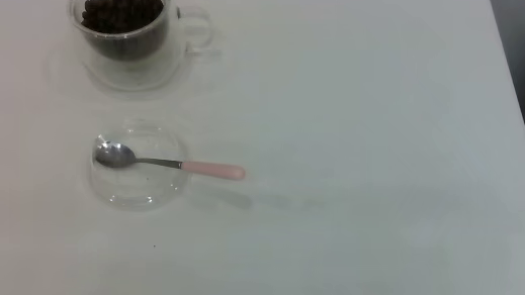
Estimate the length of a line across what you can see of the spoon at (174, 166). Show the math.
Real span: about 12.8 cm
Endpoints: (94, 150), (238, 179)
Span in pixels = sqrt((238 - 94)^2 + (179 - 150)^2) = 147 px
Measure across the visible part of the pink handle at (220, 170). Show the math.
Real span: about 5.6 cm
Endpoints: (181, 166), (244, 173)
Span in pixels = sqrt((244 - 181)^2 + (173 - 166)^2) = 63 px
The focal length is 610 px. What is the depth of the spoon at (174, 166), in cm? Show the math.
Depth = focal length * real span / span in pixels = 610 * 12.8 / 147 = 53.1 cm
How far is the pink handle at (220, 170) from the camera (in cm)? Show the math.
Depth = focal length * real span / span in pixels = 610 * 5.6 / 63 = 54.2 cm
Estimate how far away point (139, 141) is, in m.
0.549
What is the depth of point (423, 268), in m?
0.499
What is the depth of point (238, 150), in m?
0.548
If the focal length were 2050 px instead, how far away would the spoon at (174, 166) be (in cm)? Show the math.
Depth = focal length * real span / span in pixels = 2050 * 12.8 / 147 = 178.5 cm
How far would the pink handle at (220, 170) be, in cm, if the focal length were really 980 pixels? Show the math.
Depth = focal length * real span / span in pixels = 980 * 5.6 / 63 = 87.1 cm
